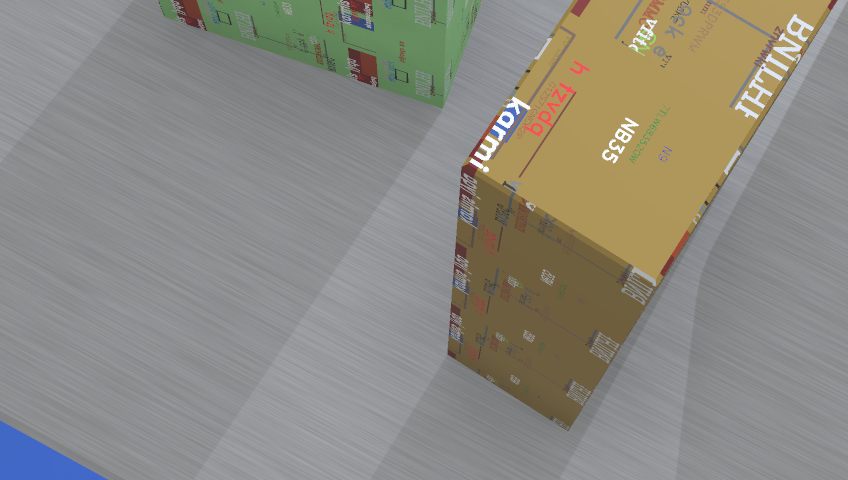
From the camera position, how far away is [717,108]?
28.1 cm

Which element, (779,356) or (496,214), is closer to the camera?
(496,214)

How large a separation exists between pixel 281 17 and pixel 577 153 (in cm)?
17.8

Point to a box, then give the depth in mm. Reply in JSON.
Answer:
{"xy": [606, 180], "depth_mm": 278}

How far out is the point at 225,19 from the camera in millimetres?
456

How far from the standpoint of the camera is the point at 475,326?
0.391 metres

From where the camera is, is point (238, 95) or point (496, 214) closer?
point (496, 214)

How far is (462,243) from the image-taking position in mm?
327

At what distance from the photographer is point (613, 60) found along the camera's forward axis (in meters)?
0.284

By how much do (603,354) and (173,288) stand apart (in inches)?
6.15

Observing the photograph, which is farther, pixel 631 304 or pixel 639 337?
pixel 639 337

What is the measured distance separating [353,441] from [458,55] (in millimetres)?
111

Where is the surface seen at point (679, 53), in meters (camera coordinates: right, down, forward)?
(0.044, -0.032, 0.284)

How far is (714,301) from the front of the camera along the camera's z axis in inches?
17.78

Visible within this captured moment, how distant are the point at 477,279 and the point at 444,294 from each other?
10.6cm

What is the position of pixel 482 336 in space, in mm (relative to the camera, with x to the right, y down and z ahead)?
(14, 23, 397)

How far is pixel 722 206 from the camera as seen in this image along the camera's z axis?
0.459 metres

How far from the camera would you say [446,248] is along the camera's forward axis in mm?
455
